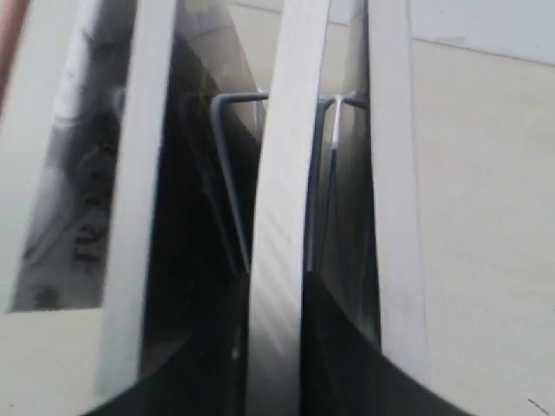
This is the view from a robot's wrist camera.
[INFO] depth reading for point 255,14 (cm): 36
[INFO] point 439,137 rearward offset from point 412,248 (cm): 22
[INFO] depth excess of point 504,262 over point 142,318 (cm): 19
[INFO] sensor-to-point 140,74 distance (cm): 11
